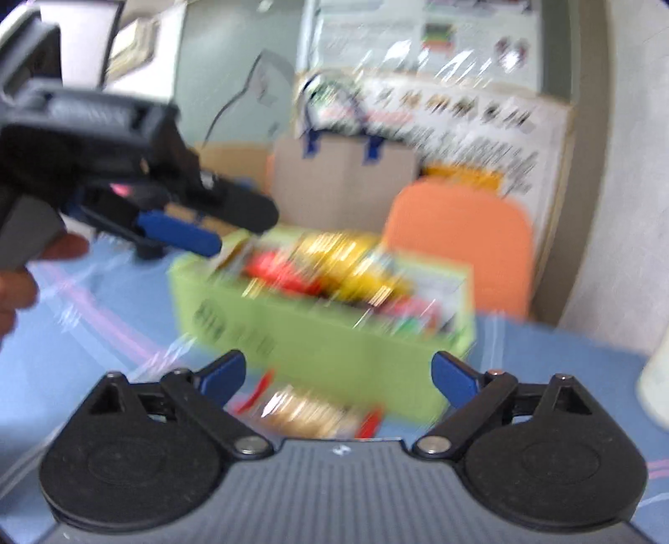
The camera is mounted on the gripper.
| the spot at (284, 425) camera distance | 23cm |
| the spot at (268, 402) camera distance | 25cm |
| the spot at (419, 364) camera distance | 22cm |
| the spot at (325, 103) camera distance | 101cm |
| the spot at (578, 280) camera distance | 85cm |
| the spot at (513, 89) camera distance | 74cm |
